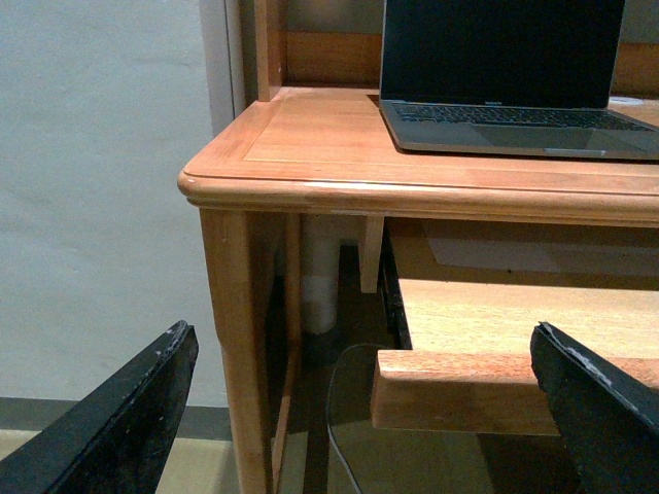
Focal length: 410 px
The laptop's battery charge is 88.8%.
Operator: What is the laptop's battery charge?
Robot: 88.8%
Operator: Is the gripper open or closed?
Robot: The gripper is open, with its two dark fingers well apart.
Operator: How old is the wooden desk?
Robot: Can't tell from the photo.
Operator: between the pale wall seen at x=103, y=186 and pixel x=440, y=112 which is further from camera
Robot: That's the pale wall seen at x=103, y=186.
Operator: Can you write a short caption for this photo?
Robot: A robot gripper faces a wooden desk with a laptop on top and a drawer pulled open.
